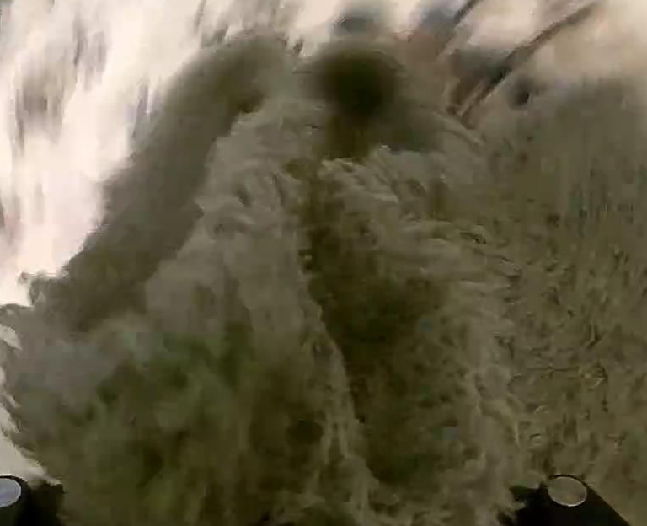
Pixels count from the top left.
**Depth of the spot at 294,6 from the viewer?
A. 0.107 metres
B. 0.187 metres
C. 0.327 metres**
C

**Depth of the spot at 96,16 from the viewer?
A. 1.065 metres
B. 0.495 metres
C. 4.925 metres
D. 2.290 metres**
B

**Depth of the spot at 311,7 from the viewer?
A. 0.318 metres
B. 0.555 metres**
A

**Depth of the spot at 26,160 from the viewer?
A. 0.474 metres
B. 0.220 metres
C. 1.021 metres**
A

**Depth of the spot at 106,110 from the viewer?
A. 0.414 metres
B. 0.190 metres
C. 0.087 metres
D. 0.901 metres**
A

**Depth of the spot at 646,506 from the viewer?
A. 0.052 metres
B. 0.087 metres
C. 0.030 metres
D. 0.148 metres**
D

